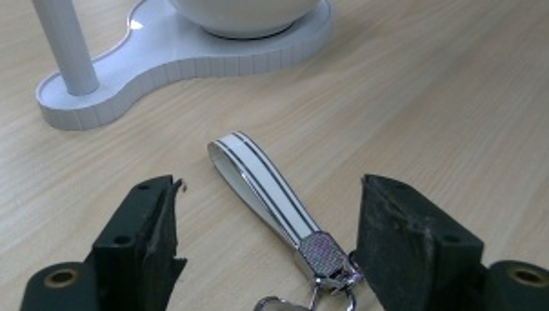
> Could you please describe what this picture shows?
A strap keychain with metal fittings lies on a tabletop between two dark gripper jaws, with a pale stand holding a rounded white object behind it.
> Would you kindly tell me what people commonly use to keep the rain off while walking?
An umbrella
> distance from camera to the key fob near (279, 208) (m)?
0.173
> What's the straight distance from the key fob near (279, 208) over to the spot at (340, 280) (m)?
0.040
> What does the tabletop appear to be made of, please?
Light wood or wood laminate
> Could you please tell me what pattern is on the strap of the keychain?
It has dark stripes running lengthwise along a white band.
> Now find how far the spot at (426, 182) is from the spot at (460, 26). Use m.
0.200
